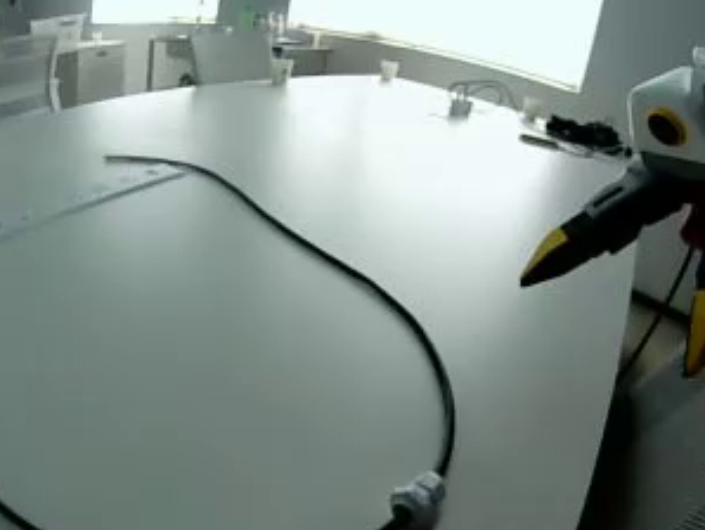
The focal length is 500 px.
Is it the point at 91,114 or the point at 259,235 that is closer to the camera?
the point at 259,235

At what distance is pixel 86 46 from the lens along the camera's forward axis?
3.156 m

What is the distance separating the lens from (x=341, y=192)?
0.661 m

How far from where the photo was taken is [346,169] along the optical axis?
2.516 feet

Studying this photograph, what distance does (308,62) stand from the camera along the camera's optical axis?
9.560 feet

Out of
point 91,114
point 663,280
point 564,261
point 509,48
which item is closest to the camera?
point 564,261

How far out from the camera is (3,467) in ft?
0.715

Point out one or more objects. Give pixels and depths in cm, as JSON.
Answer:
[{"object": "gland", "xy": [417, 495], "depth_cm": 23.1}]

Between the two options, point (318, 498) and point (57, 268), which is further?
point (57, 268)

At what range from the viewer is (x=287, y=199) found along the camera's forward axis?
0.612 metres

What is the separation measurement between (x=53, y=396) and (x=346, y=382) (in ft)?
0.654

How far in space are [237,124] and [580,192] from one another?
0.690 meters

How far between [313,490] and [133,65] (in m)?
4.212

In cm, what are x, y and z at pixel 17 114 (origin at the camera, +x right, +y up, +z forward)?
(-205.7, 100.9, 250.9)

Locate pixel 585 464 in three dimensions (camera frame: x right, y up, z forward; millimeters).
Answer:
(156, -129, 288)

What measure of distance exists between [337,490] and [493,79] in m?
2.634

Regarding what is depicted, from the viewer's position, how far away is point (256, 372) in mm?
327

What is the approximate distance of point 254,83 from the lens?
1460 millimetres
